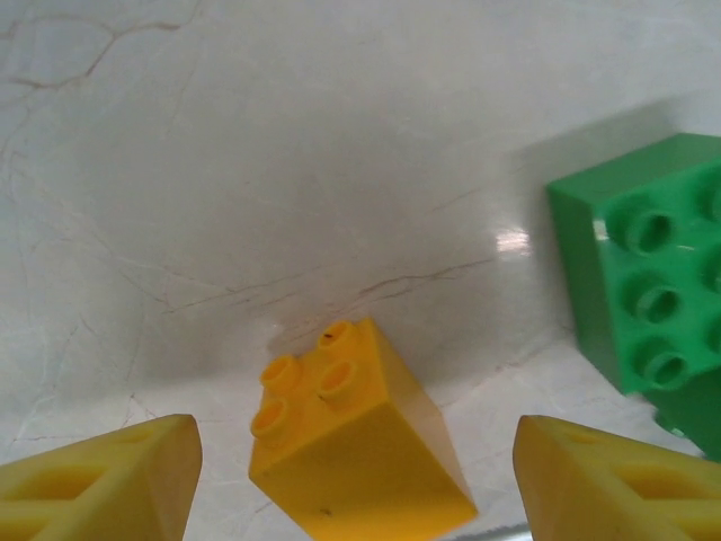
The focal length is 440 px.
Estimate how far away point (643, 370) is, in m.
0.093
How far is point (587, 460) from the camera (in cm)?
6.9
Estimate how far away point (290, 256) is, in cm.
10.0
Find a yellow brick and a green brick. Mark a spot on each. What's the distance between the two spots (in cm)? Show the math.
Yellow brick: at (354, 457), depth ≈ 8.3 cm
Green brick: at (637, 219), depth ≈ 8.1 cm
Difference across the image ≈ 6.8 cm
Depth difference = 8.3 - 8.1 = 0.2 cm
Total distance = √(difference across the image² + depth difference²) = √(6.8² + 0.2²) = 6.8 cm
